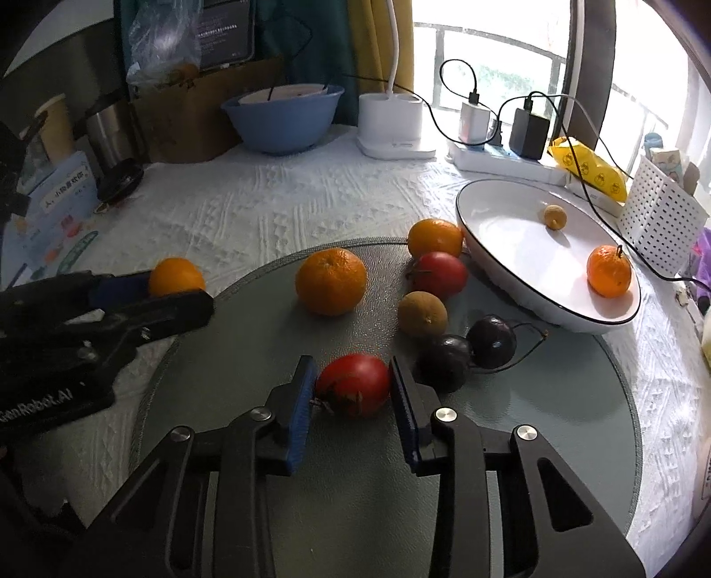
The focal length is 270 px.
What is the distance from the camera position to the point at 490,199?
0.215m

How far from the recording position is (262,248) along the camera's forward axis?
0.200 metres

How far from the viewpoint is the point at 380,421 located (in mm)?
116

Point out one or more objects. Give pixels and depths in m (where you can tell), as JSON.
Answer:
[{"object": "red fruit", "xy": [353, 385], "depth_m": 0.100}, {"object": "white dish", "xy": [502, 231], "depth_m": 0.202}, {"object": "yellow packet", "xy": [587, 167]}, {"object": "white perforated basket", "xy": [662, 214]}, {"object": "mat", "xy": [533, 423]}, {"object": "small brown fruit", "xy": [554, 217], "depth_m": 0.196}]

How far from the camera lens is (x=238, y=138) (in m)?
0.363

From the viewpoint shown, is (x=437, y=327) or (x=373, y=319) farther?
(x=373, y=319)

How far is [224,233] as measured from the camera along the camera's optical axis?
21.5cm

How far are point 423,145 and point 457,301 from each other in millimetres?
259

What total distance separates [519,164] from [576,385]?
11.32 inches

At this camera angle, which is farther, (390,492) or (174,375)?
(174,375)

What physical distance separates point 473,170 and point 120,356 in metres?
0.368

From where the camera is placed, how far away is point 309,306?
14.7cm

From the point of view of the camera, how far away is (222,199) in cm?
25.2

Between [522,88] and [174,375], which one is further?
[522,88]

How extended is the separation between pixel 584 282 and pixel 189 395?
0.283 m

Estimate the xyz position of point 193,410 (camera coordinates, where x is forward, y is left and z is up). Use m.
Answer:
(0.117, 0.083, -0.063)

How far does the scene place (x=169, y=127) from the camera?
286 mm

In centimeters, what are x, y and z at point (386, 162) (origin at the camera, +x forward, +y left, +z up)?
(30.3, -4.3, 15.5)
